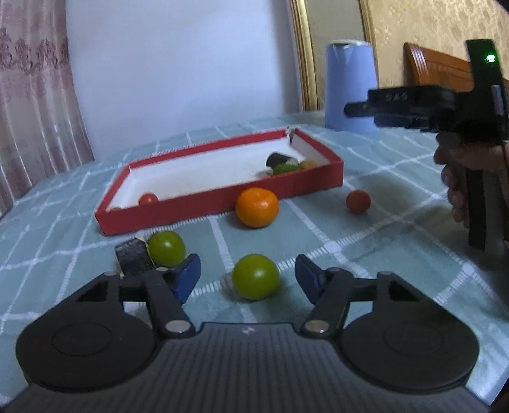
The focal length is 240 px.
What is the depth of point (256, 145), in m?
0.432
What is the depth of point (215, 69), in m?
1.014
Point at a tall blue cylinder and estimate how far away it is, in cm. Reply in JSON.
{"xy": [350, 75], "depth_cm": 45.5}
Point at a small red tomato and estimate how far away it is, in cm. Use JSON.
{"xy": [358, 199], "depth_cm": 23.3}
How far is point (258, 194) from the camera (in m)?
0.237
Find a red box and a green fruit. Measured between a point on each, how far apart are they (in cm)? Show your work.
Red box: at (202, 179), depth: about 35.6 cm
Green fruit: at (255, 275), depth: about 15.2 cm
Difference across the image: about 11.0 cm
Depth difference = 35.6 - 15.2 = 20.4 cm
Distance = sqrt(difference across the image^2 + depth difference^2) = sqrt(11.0^2 + 20.4^2) = 23.2 cm
